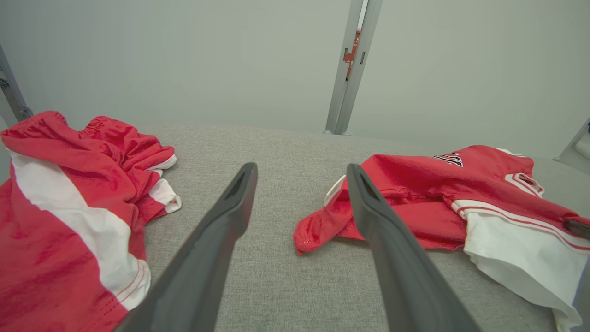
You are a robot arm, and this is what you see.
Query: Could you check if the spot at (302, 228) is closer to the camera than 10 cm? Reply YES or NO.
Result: NO
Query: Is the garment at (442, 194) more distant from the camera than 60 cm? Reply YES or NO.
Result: NO
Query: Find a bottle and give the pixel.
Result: I can't answer that: there isn't a bottle in the photo.
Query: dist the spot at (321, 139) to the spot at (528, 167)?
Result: 36.1 cm
